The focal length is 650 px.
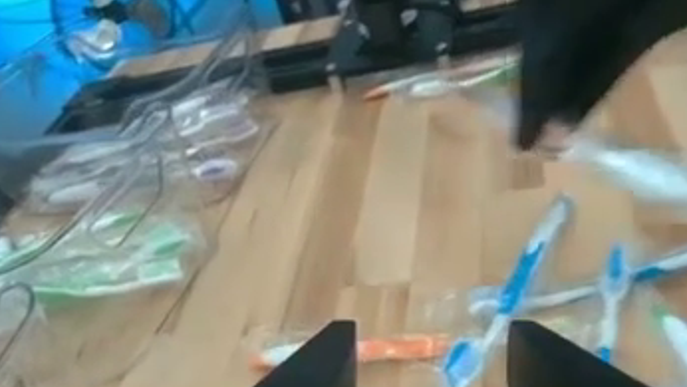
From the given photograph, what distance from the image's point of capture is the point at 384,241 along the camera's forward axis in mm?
431

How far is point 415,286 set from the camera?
0.387 metres

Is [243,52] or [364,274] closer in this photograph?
[364,274]

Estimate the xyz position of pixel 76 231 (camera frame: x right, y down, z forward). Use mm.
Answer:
(-202, 29, 499)

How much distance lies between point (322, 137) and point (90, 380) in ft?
0.904

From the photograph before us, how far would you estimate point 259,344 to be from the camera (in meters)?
0.385

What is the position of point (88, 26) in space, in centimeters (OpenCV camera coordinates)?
(-120.9, -78.9, 319.0)

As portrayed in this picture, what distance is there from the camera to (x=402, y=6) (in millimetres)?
610

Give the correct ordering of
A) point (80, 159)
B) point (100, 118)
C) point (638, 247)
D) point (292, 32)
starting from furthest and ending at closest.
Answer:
point (292, 32) → point (100, 118) → point (80, 159) → point (638, 247)

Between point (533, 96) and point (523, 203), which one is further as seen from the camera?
point (523, 203)

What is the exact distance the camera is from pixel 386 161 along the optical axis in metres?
0.513

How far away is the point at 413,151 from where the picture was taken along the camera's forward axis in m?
0.512

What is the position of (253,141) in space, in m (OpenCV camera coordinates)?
(-0.080, -0.046, 0.591)

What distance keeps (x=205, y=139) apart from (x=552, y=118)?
0.395 m

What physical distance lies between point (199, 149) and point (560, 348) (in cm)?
52.0

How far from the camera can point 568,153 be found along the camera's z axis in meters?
0.452

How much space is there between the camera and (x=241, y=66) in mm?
575

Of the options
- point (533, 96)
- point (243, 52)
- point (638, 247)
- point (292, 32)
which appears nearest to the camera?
point (533, 96)

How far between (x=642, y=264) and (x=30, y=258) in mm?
422

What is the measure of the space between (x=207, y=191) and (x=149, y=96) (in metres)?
0.228

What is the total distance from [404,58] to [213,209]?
0.766 feet

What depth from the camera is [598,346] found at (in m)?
0.310

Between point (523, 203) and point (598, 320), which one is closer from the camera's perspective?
point (598, 320)
